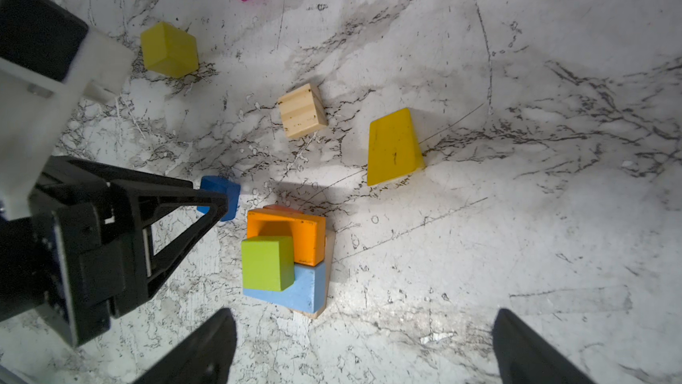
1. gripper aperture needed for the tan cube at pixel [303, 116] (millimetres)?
Around 32 millimetres
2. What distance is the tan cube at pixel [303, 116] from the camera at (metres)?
Around 0.193 metres
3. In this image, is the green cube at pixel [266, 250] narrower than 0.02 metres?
No
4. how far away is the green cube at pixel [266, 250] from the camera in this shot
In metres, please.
Around 0.170 metres
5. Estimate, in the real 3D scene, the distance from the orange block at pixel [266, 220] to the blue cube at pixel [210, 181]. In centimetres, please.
Around 7.5 centimetres
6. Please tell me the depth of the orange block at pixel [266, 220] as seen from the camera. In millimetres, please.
Around 189 millimetres
